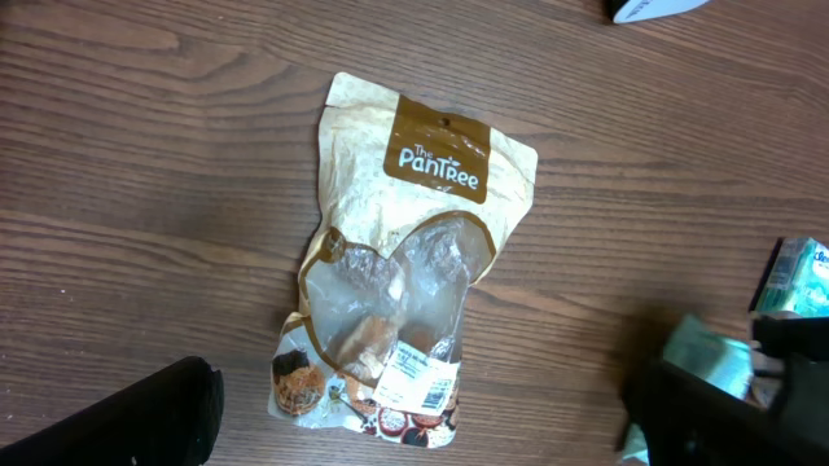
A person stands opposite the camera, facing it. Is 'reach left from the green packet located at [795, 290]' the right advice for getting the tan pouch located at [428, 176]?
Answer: No.
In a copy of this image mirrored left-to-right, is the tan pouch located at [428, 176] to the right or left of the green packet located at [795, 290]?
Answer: Right.
